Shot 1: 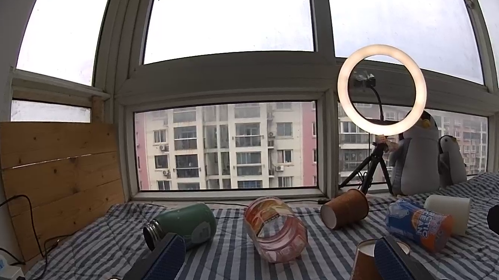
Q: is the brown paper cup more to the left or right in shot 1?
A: Right.
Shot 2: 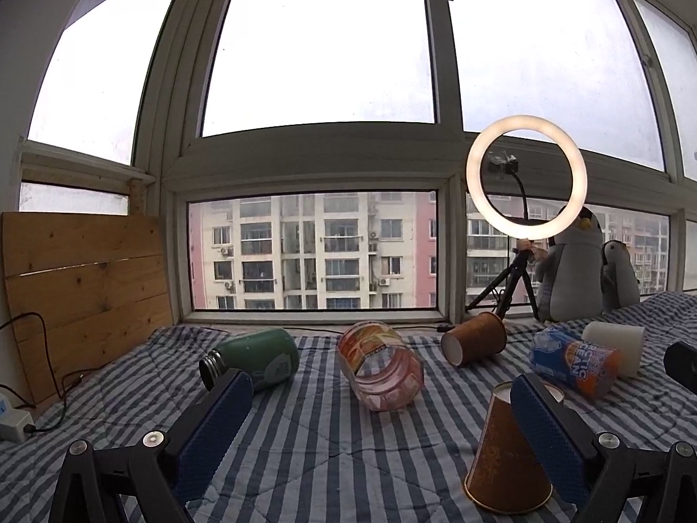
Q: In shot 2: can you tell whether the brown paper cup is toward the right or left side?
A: Right.
